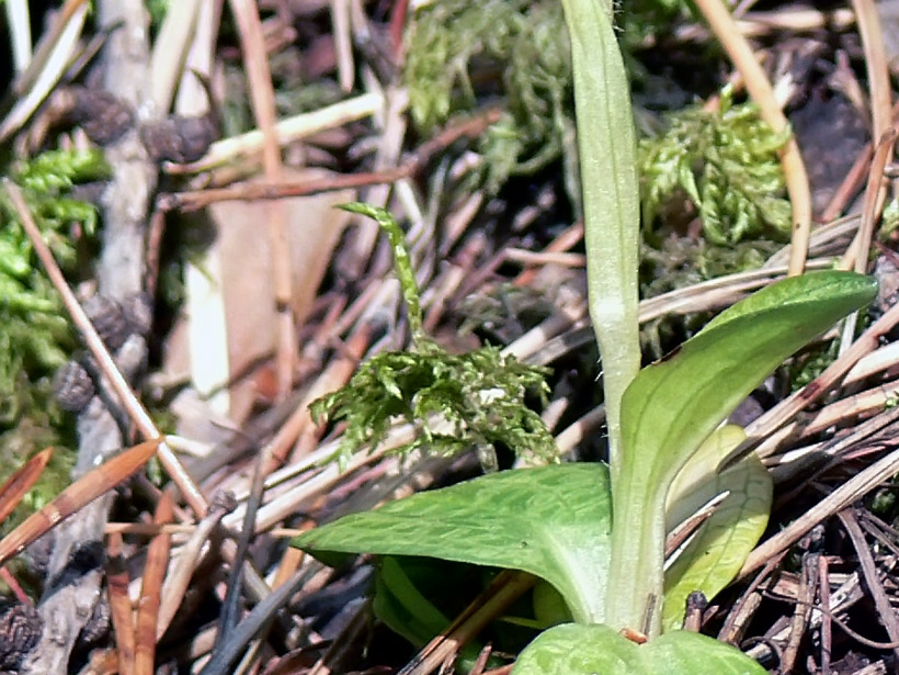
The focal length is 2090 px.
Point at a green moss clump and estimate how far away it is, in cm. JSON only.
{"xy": [444, 401], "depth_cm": 21.0}
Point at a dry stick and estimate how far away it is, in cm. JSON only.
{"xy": [117, 284], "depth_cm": 24.0}
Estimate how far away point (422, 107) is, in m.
0.25
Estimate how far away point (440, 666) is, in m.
0.20
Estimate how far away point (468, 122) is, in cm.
24.8
